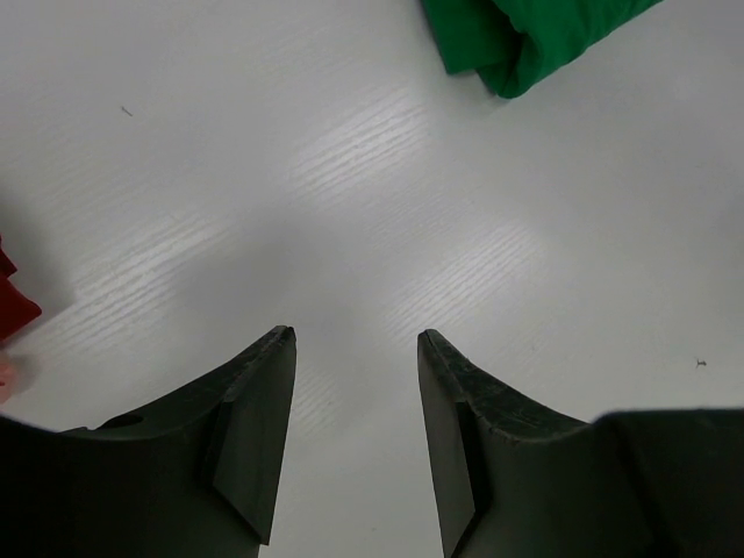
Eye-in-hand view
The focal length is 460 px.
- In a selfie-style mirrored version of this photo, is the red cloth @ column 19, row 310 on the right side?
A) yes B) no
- A)
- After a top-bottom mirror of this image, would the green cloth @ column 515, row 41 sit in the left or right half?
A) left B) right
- B)
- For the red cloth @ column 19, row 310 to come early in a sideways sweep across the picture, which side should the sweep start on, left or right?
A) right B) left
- B)
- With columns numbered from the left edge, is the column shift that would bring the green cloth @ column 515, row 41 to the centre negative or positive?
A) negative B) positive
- A)
